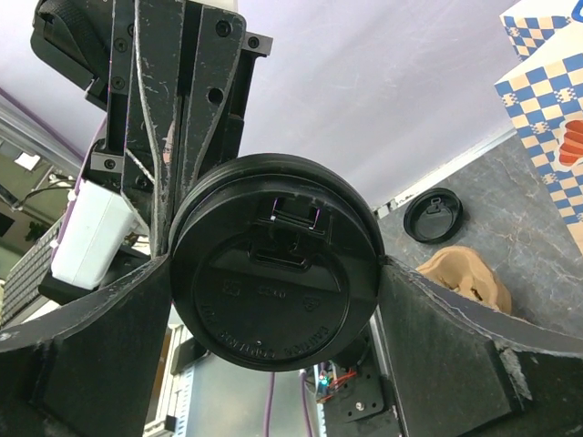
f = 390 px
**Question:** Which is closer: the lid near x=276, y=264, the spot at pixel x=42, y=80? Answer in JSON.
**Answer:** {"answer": "lid near x=276, y=264"}

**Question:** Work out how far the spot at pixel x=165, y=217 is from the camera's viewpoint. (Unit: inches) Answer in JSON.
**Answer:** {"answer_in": 6}

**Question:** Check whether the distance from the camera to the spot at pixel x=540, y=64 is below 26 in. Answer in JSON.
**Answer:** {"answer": true}

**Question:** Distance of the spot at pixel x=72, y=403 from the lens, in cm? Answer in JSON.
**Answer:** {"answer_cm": 7}

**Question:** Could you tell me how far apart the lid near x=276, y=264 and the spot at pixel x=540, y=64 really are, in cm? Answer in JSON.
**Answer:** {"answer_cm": 27}

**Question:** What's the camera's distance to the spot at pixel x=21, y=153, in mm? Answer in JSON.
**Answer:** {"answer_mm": 673}

